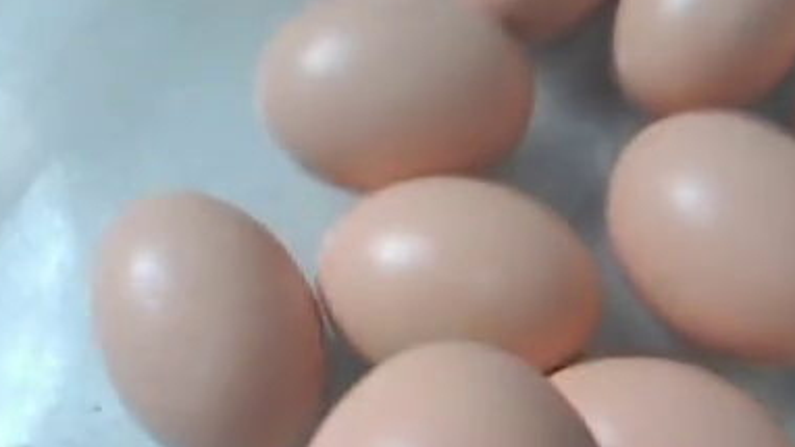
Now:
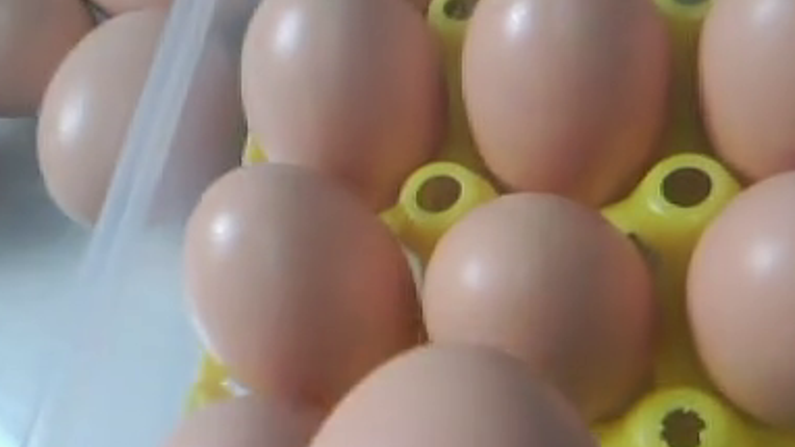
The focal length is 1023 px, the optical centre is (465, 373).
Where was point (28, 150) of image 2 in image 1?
hidden
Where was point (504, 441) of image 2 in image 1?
moved
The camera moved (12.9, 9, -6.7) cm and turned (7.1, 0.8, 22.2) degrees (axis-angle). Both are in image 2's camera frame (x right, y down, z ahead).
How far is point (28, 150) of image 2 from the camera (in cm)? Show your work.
In image 1: hidden, so can't triangulate
Depth by eye ≈ 28.9 cm
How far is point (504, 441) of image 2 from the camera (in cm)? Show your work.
In image 1: it moved, so can't triangulate
Depth by eye ≈ 10.5 cm
